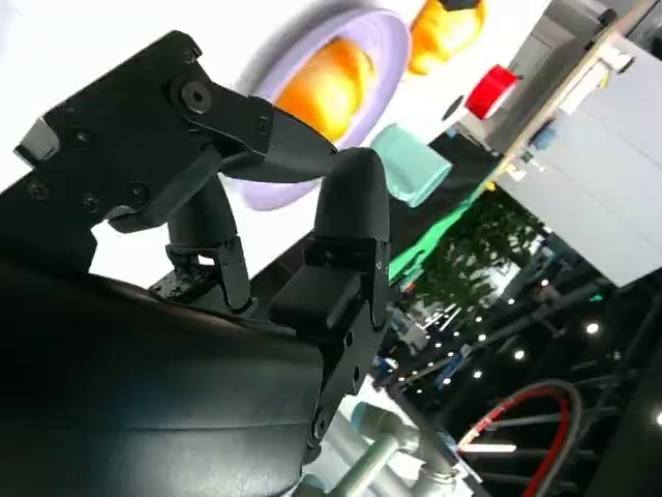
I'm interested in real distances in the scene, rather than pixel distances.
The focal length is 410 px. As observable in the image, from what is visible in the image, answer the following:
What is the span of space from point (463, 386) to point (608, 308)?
1994 millimetres

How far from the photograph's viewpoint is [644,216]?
231.1 cm

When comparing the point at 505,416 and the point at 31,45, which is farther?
the point at 505,416

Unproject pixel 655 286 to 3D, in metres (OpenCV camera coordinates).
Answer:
(3.282, 0.344, 4.066)

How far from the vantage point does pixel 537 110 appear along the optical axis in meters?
2.168

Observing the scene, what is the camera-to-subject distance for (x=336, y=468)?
155.4 cm

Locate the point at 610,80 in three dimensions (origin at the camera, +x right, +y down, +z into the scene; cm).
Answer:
(138.7, -85.7, 199.2)

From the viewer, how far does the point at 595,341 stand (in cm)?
470.3

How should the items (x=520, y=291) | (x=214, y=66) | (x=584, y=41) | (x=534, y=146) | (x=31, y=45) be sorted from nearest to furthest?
(x=31, y=45) → (x=214, y=66) → (x=584, y=41) → (x=534, y=146) → (x=520, y=291)

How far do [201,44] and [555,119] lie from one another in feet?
8.343

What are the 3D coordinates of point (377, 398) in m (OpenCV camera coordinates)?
(0.188, 0.604, 1.675)

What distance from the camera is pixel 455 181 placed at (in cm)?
108.8

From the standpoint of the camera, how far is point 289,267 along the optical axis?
0.940 metres

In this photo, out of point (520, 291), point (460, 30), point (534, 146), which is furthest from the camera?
point (520, 291)

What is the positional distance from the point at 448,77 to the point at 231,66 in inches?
17.12

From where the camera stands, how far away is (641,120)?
2.026 metres

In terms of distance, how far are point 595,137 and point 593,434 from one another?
10.542 feet

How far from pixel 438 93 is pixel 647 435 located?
3.344 m

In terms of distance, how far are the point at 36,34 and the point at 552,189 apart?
286.1 cm

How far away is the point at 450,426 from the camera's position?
212.31 inches

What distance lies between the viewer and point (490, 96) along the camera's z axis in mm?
745

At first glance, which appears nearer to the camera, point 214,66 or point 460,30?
point 214,66
